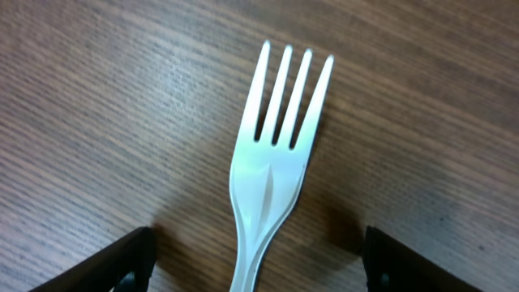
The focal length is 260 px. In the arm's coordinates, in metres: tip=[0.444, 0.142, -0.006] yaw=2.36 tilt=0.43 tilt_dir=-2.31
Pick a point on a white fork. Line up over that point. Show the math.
White fork: at (268, 165)
Spot straight below the gripper: (258, 235)
Offset right in the image ≈ 0.003 m
Offset up in the image ≈ 0.027 m
Image right, in the arm's axes = (cos(yaw), sin(yaw)) = (cos(2.36), sin(2.36)) = (-0.710, 0.704)
Image up, in the arm's axes = (-sin(yaw), cos(yaw)) = (-0.704, -0.710)
Move = offset right × image right + offset up × image up = 0.003 × (-0.710, 0.704) + 0.027 × (-0.704, -0.710) = (-0.021, -0.017) m
New position = tip + move = (0.444, 0.142) + (-0.021, -0.017) = (0.423, 0.125) m
Distance to move = √((-0.021)² + (-0.017)²) = 0.027 m
Lined up before the move (within 0.02 m)? 0.027 ≥ 0.02, so no
